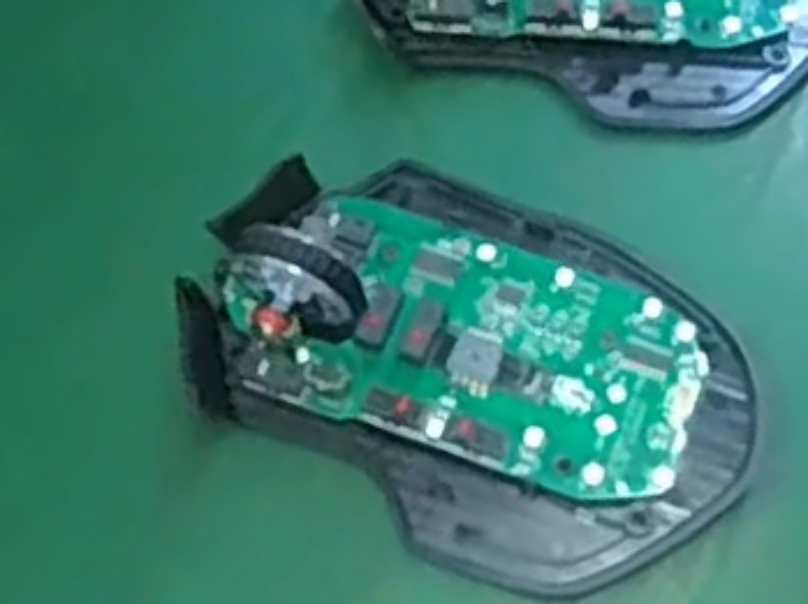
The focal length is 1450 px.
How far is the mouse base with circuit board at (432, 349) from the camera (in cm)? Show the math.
Edges: (227, 209), (709, 528)
Physical size ≈ 11.5 cm
Size in the image = √((709 - 227)² + (528 - 209)²) = 578 px
Depth = focal length · physical size / size in the image = 1450 · 11.5 / 578 = 28.8 cm
